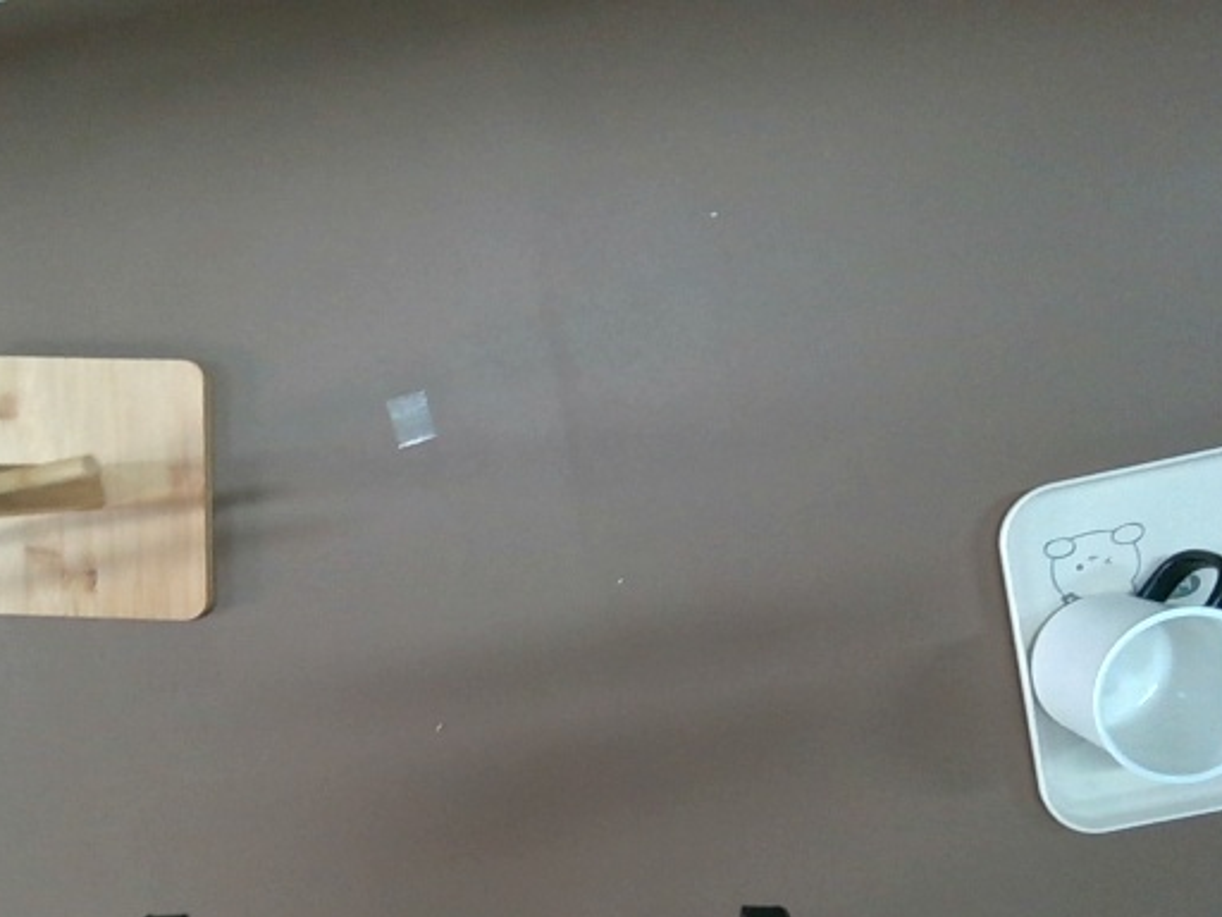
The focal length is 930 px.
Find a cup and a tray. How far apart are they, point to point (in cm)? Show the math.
Cup: at (1173, 686), depth ≈ 56.2 cm
Tray: at (1082, 536), depth ≈ 55.3 cm
Offset in the image plane ≈ 11.1 cm
Depth offset = 56.2 - 55.3 = 0.9 cm
Total distance = √(offset in the image plane² + depth offset²) = √(11.1² + 0.9²) = 11.1 cm
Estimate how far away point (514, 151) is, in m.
0.544
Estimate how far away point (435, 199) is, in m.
0.549
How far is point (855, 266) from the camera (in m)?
0.543
